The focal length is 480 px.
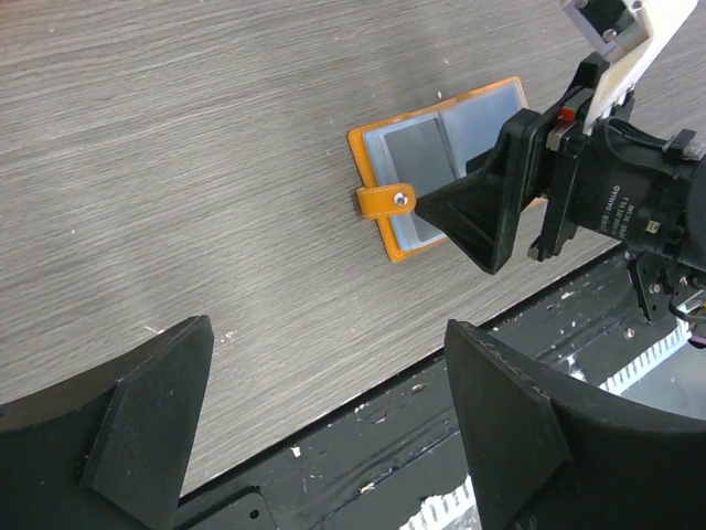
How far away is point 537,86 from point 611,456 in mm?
440

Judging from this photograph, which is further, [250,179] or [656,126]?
[656,126]

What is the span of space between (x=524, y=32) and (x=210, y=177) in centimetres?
31.6

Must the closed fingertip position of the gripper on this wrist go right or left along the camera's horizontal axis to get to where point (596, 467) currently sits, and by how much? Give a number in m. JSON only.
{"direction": "right", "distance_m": 0.042}

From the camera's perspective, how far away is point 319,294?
342 mm

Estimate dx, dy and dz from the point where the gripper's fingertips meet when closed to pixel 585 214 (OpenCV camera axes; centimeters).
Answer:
(13.6, -4.6, 11.7)

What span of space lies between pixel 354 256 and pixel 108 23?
218 millimetres

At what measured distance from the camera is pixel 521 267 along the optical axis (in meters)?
0.43

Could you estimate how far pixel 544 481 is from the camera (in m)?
0.08

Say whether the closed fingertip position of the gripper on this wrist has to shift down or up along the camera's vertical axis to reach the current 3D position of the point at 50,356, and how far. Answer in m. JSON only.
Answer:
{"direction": "down", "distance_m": 0.034}

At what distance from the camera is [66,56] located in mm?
272

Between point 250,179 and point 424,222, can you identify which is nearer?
point 250,179

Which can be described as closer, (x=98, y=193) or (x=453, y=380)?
(x=453, y=380)

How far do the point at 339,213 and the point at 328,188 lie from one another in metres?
0.02

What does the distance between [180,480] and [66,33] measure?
0.27 meters

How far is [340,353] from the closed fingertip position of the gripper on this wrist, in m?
0.20

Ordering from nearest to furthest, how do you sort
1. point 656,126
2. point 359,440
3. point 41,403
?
point 41,403, point 359,440, point 656,126

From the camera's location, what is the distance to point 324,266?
0.34 m

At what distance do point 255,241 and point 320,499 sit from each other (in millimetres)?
190

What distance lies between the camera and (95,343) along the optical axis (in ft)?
0.91

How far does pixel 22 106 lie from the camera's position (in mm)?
262

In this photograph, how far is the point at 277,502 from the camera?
32.5 centimetres

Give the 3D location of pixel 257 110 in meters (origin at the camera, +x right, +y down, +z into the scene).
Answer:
(-0.065, -0.105, 0.323)

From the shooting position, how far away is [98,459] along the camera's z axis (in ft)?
0.25

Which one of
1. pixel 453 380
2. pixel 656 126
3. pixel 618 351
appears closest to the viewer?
pixel 453 380

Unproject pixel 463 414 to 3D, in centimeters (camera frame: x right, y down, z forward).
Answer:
(3.0, 4.0, 12.9)

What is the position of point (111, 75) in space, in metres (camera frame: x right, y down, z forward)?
(-0.147, -0.115, 0.283)
